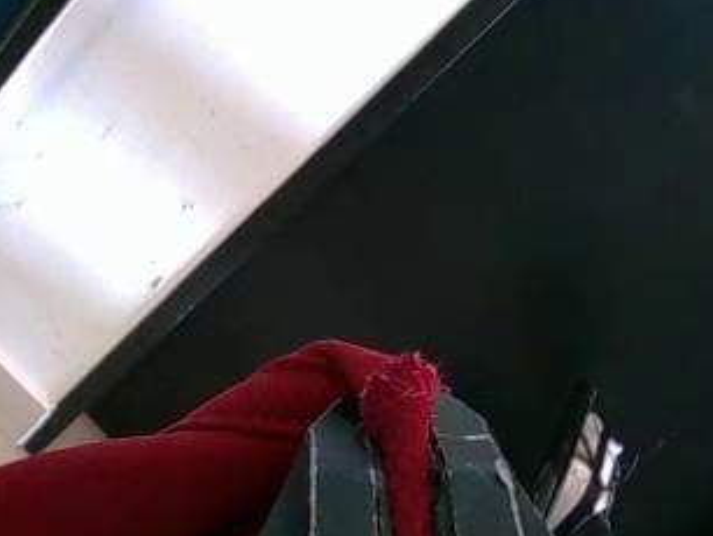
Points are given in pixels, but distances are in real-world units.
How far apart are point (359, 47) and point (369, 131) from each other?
0.088 meters

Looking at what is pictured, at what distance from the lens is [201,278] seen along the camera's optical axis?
42.04 inches

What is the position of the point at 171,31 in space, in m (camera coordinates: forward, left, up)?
(1.004, 0.199, 0.252)

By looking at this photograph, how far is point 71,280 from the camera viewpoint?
1088 mm

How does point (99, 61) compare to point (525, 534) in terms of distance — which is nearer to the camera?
point (525, 534)

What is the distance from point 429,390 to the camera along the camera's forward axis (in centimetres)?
9.3

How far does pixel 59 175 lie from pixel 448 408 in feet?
3.387

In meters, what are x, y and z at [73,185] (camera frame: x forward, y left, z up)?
(1.059, 0.321, 0.094)

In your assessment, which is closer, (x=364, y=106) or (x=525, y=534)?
(x=525, y=534)

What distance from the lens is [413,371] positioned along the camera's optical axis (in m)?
0.094

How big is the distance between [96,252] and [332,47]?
356mm

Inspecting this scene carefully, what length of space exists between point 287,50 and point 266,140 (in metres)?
0.099

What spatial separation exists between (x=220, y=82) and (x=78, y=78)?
6.26 inches

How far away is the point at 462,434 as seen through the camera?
0.089 meters

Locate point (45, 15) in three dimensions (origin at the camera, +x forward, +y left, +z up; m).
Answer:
(1.002, 0.333, 0.270)

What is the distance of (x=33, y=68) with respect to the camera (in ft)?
3.380

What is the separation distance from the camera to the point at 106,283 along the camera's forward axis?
1083 millimetres

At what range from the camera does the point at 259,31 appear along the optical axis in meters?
0.994

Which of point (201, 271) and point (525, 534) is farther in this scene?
point (201, 271)

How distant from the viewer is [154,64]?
101.6cm
